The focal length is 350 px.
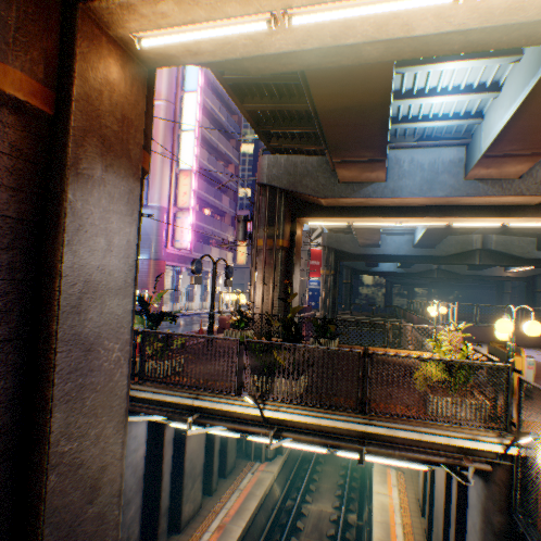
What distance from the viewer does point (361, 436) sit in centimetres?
671

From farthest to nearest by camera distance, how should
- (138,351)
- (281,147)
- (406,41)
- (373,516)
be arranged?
(281,147), (373,516), (138,351), (406,41)

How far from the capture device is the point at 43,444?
4.85 metres

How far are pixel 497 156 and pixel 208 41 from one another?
456 inches

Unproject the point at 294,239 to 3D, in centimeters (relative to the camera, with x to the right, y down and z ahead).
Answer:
(134, -162, 1848)

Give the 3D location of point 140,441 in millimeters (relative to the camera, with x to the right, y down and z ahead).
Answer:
(-3574, 4748, 9598)

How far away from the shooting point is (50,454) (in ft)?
15.8

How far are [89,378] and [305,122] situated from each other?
41.8 ft

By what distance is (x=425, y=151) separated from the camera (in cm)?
1553

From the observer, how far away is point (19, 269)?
4.77 metres

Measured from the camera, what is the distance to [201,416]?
808 centimetres

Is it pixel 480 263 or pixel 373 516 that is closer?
pixel 373 516

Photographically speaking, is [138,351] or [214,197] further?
[214,197]

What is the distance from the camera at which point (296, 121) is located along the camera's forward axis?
14695 millimetres

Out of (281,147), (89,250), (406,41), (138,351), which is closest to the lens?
(89,250)

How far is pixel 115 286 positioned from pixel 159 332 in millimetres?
2253

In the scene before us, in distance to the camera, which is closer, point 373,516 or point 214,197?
point 373,516

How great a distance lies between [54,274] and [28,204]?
983 mm

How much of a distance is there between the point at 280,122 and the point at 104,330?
39.6ft

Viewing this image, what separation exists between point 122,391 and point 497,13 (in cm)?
808

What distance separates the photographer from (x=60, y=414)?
496cm

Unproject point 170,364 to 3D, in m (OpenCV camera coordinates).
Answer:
(-2.46, 2.33, 8.58)

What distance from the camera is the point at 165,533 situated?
10.9 metres
